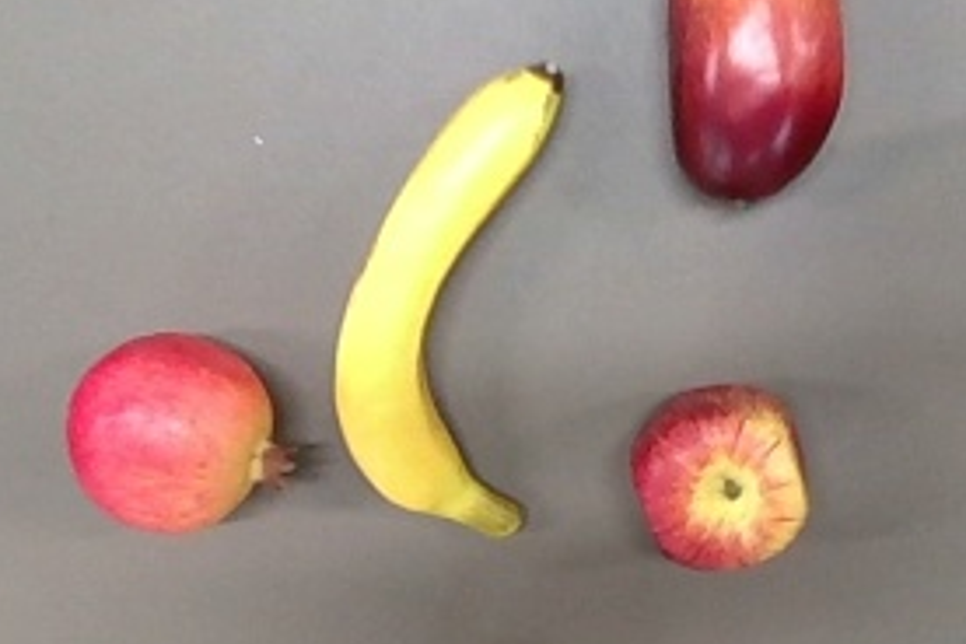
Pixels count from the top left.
Question: Looking at this photo, what's the depth of the banana at [491, 141] in centimetres?
Answer: The depth is 51.0 centimeters.

Question: open gripper how much for the apple at [715, 463] in centimetres?
Answer: Something like 6.1 centimeters.

Question: Depth reading at the apple at [715, 463] in centimetres?
Answer: About 50.4 centimeters.

